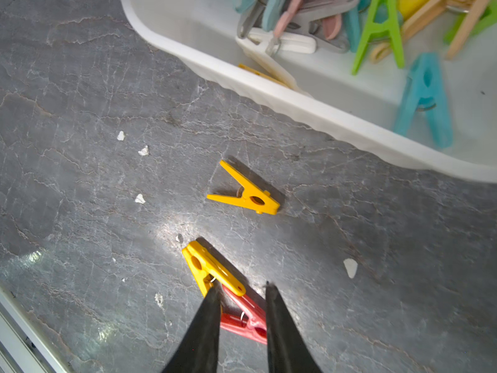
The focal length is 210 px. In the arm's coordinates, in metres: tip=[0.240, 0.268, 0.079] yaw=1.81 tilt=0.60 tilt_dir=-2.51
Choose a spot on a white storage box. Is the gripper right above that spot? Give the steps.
White storage box: pixel (485, 92)
Spot straight below the gripper: (262, 259)
Error right in the picture ≈ 0.142 m
Error up in the picture ≈ 0.106 m
Picture right, in the arm's axes = (cos(yaw), sin(yaw)) = (cos(1.81), sin(1.81)) = (-0.237, 0.972)
Picture up, in the arm's axes = (-sin(yaw), cos(yaw)) = (-0.972, -0.237)
Move = error right · picture right + error up · picture up = 0.142 · (-0.237, 0.972) + 0.106 · (-0.972, -0.237) = (-0.137, 0.113) m
Target = tip + move = (0.240, 0.268) + (-0.137, 0.113) = (0.103, 0.381) m
Length of the move = √((-0.137)² + 0.113²) = 0.178 m
Lined up (within 0.02 m)? 0.178 ≥ 0.02, so no
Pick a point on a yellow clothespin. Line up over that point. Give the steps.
Yellow clothespin: pixel (206, 267)
Spot straight below the gripper: (262, 259)
Error right in the picture ≈ -0.041 m
Error up in the picture ≈ -0.005 m
Picture right, in the arm's axes = (cos(yaw), sin(yaw)) = (cos(1.81), sin(1.81)) = (-0.237, 0.972)
Picture up, in the arm's axes = (-sin(yaw), cos(yaw)) = (-0.972, -0.237)
Move = error right · picture right + error up · picture up = -0.041 · (-0.237, 0.972) + (-0.005) · (-0.972, -0.237) = (0.015, -0.039) m
Target = tip + move = (0.240, 0.268) + (0.015, -0.039) = (0.255, 0.229) m
Length of the move = √(0.015² + (-0.039)²) = 0.042 m
Lined up before moving (within 0.02 m)? 0.042 ≥ 0.02, so no
